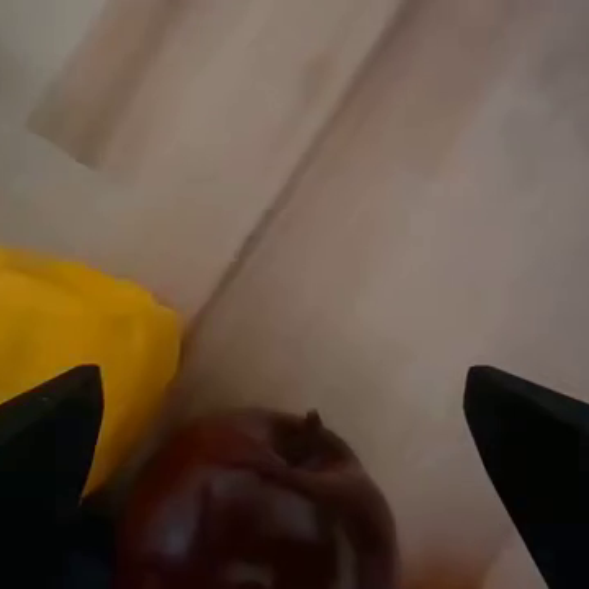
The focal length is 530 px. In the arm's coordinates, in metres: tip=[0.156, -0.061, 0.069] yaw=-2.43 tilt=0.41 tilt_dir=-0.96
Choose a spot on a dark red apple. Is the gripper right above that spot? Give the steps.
Dark red apple: pixel (256, 499)
Going straight down, the gripper lands at: (262, 366)
Offset right in the picture ≈ -0.006 m
Offset up in the picture ≈ -0.027 m
Picture right, in the arm's axes = (cos(yaw), sin(yaw)) = (cos(-2.43), sin(-2.43)) = (-0.757, -0.653)
Picture up, in the arm's axes = (-sin(yaw), cos(yaw)) = (0.653, -0.757)
Move = offset right × picture right + offset up × picture up = -0.006 × (-0.757, -0.653) + (-0.027) × (0.653, -0.757) = (-0.013, 0.024) m
Goal = tip + move = (0.156, -0.061) + (-0.013, 0.024) = (0.143, -0.037) m
Length of the move = √((-0.013)² + 0.024²) = 0.027 m
Lined up (within 0.02 m)? 0.027 ≥ 0.02, so no
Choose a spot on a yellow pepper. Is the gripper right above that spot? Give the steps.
Yellow pepper: pixel (10, 352)
Going straight down, the gripper lands at: (262, 366)
Offset right in the picture ≈ -0.064 m
Offset up in the picture ≈ 0.007 m
Picture right, in the arm's axes = (cos(yaw), sin(yaw)) = (cos(-2.43), sin(-2.43)) = (-0.757, -0.653)
Picture up, in the arm's axes = (-sin(yaw), cos(yaw)) = (0.653, -0.757)
Move = offset right × picture right + offset up × picture up = -0.064 × (-0.757, -0.653) + 0.007 × (0.653, -0.757) = (0.053, 0.036) m
Goal = tip + move = (0.156, -0.061) + (0.053, 0.036) = (0.209, -0.025) m
Length of the move = √(0.053² + 0.036²) = 0.064 m
Lined up (within 0.02 m)? 0.064 ≥ 0.02, so no
